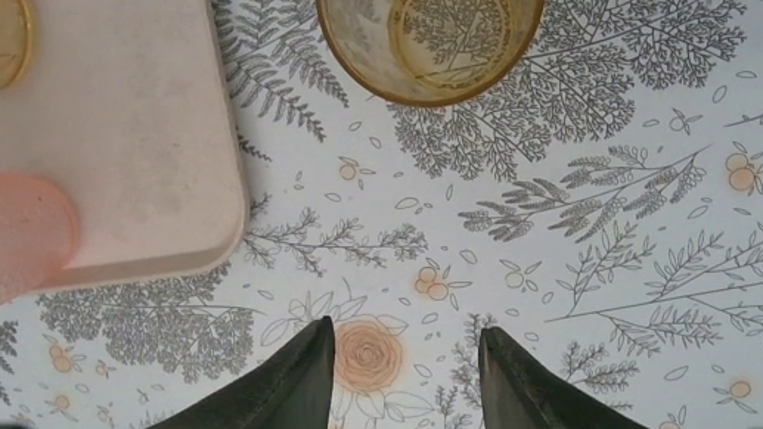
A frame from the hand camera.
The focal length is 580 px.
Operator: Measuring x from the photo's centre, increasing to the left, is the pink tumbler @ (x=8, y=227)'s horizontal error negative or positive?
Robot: positive
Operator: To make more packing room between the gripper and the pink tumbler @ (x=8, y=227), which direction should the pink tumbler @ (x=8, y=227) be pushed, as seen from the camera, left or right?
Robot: left
